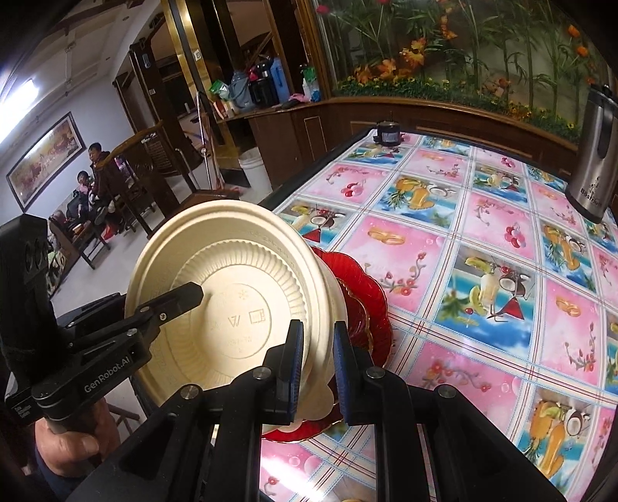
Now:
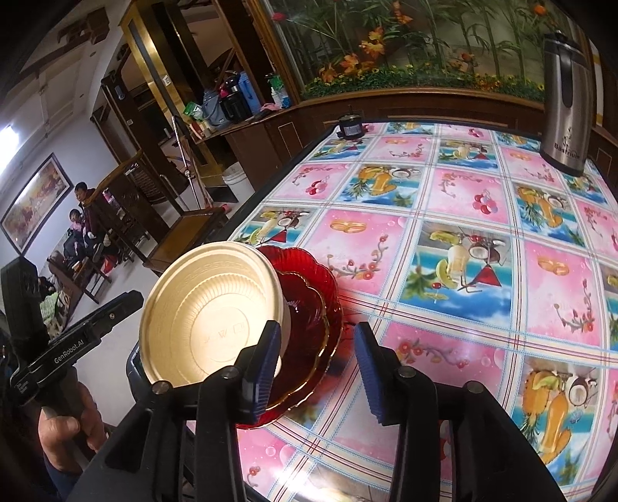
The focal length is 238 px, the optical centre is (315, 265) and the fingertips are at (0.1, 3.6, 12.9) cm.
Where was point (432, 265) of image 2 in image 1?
[466, 290]
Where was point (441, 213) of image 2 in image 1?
[476, 239]
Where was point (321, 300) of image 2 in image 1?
[364, 312]
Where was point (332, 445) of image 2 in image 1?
[359, 458]
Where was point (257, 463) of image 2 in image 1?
[278, 473]
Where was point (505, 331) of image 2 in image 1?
[523, 362]
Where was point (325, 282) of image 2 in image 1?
[368, 294]
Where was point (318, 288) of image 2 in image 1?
[361, 298]
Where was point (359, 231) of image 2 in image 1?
[398, 244]
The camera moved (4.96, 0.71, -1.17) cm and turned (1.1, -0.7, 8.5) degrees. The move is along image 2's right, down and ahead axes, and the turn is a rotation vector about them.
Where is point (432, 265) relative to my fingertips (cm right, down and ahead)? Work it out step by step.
In image 1: (466, 290)
Lens distortion: too large to triangulate
Estimated depth ≈ 24.6 cm
Right of the camera ≈ 13.2 cm
Down from the camera ≈ -0.1 cm
From the fingertips = (right, down, depth) - fingertips = (13.2, -0.1, 24.6) - (0.1, 3.6, 12.9) = (13.1, -3.7, 11.7) cm
Is that point where the fingertips would close? no
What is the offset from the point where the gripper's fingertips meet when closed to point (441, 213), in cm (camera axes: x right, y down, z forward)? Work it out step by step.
In image 1: (476, 239)
Lens distortion: too large to triangulate
Estimated depth ≈ 29.0 cm
Right of the camera ≈ 17.4 cm
Down from the camera ≈ -7.2 cm
From the fingertips = (right, down, depth) - fingertips = (17.4, -7.2, 29.0) - (0.1, 3.6, 12.9) = (17.3, -10.8, 16.1) cm
Is that point where the fingertips would close? no
